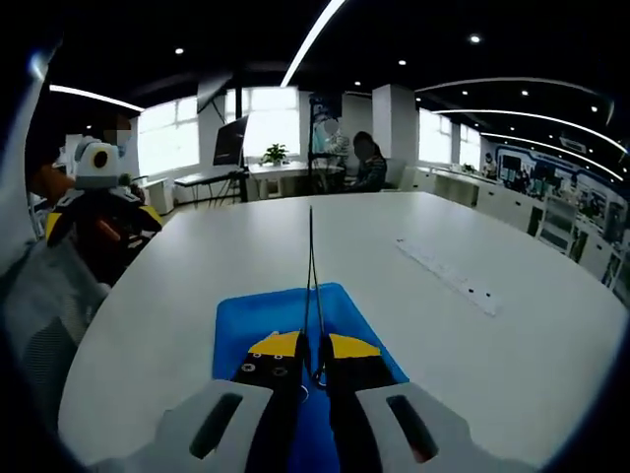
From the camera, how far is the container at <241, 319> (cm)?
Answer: About 18 cm.
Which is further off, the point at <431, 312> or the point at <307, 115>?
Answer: The point at <307, 115>.
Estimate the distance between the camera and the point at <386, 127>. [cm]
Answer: About 360 cm.
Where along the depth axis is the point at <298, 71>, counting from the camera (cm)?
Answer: About 312 cm.
